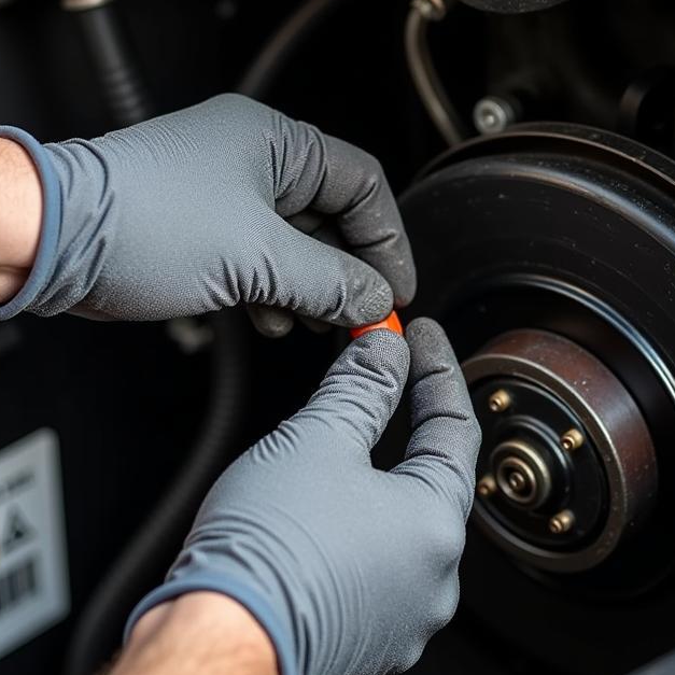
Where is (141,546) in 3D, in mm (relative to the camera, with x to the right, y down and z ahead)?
(-169, 180, 1294)

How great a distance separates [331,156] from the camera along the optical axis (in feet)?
3.12

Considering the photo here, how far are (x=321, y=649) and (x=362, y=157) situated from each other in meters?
0.36

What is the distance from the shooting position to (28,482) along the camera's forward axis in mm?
1294

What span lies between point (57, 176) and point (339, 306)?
0.19m

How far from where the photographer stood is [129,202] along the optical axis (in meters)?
0.87

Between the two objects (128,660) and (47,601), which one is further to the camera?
(47,601)

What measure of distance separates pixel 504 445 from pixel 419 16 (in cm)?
32

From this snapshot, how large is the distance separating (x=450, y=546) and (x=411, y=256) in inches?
9.6

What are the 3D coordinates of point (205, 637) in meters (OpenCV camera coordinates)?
(-0.06, 0.14, 0.68)

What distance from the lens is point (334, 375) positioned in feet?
2.91

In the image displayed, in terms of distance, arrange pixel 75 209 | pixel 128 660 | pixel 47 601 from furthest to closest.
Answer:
pixel 47 601
pixel 75 209
pixel 128 660

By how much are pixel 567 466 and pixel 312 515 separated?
23 cm

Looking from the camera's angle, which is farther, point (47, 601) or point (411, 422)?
point (47, 601)

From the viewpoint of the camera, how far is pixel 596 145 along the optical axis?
36.5 inches

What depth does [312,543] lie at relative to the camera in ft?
2.43

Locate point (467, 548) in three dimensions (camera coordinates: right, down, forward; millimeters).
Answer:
(94, 153, 1089)

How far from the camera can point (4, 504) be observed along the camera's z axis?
4.21 ft

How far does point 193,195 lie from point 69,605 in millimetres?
624

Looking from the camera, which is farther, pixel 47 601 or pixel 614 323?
pixel 47 601

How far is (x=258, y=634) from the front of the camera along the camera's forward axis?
0.69m

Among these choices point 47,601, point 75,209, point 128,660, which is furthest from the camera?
point 47,601

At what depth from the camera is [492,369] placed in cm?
95
